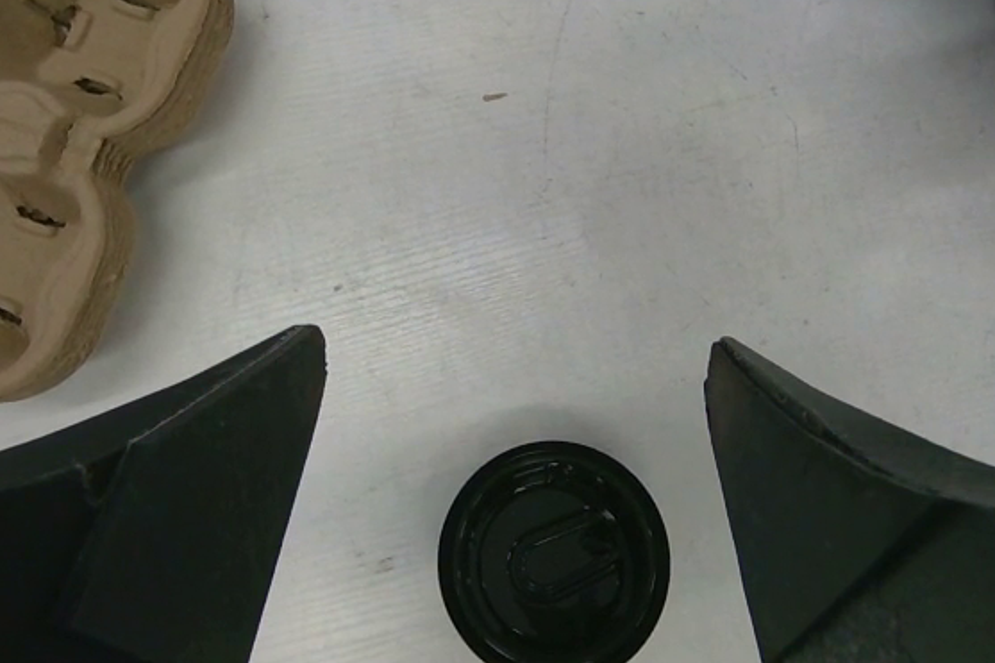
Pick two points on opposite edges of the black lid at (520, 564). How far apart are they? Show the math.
Real size ≈ 9.0 cm
Edge pixels: (440, 564), (668, 564)
Size in the image = 668 − 440 = 228 px
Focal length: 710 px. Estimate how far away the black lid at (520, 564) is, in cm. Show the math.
Distance = focal length × real size / size in the image = 710 × 9.0 / 228 = 28.0 cm
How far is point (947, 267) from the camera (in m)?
0.359
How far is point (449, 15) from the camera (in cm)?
36.1
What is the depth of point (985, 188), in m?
0.367
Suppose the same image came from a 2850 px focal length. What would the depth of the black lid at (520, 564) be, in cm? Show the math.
Distance = focal length × real size / size in the image = 2850 × 9.0 / 228 = 112.5 cm
